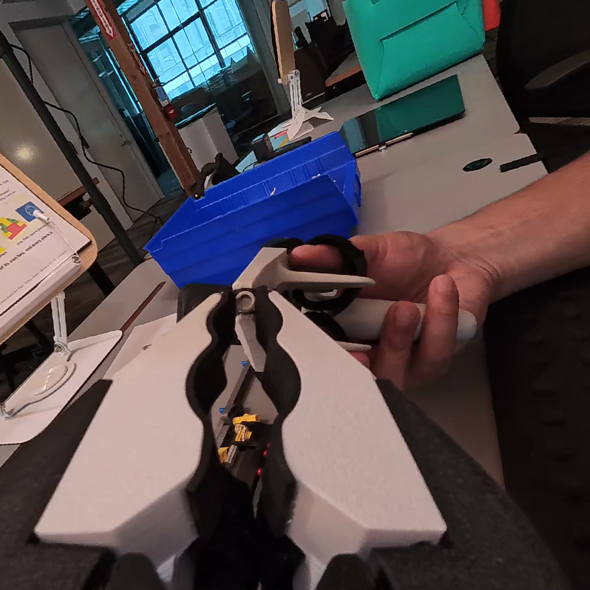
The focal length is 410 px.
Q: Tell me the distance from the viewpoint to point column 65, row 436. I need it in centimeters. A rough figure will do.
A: About 7cm.
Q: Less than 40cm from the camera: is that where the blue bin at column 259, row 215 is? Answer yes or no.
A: No
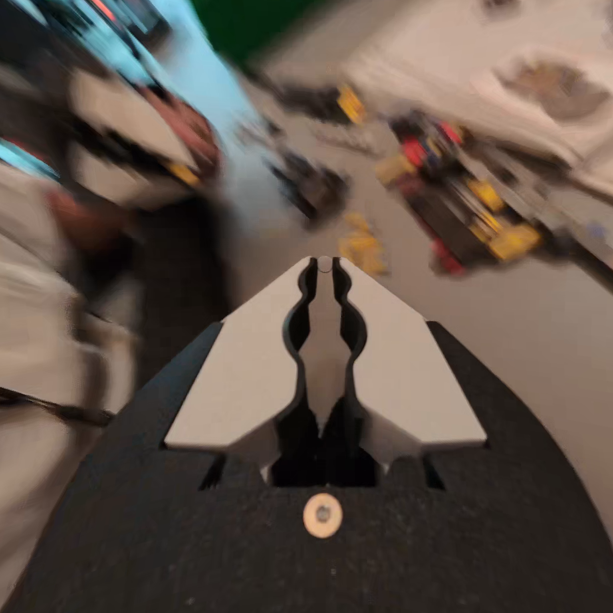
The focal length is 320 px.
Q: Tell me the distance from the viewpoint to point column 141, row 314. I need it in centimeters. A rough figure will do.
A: About 30cm.
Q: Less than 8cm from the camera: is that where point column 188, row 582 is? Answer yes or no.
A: Yes
